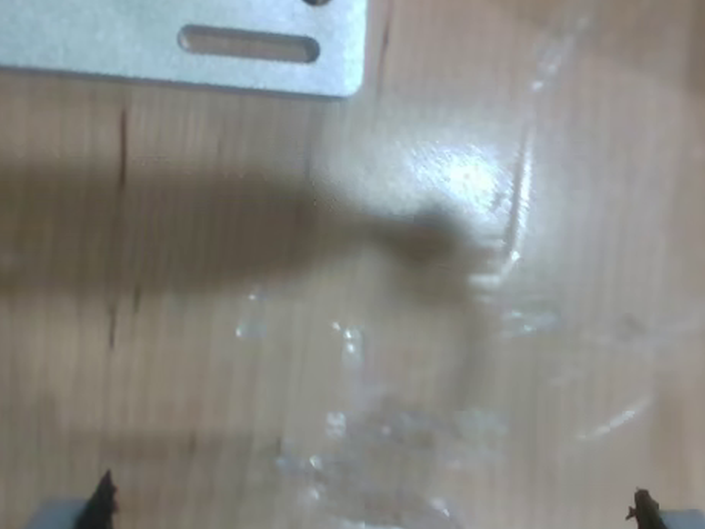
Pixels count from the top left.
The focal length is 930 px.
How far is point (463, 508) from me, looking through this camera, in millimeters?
Close to 232 mm.
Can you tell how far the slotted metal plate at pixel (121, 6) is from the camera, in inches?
Maybe 8.3 in.
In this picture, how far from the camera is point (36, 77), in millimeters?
Point (36, 77) sits about 213 mm away.
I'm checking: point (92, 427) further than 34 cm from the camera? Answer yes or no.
no
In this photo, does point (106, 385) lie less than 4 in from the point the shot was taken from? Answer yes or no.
no
